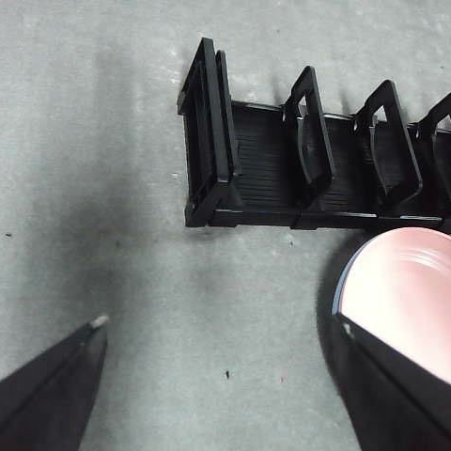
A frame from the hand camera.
Range to the pink plate at (x=438, y=310) (mm)? No need to be exact. -> 372 mm
State whether the pink plate at (x=438, y=310) appears left or right of the gripper. -> Right
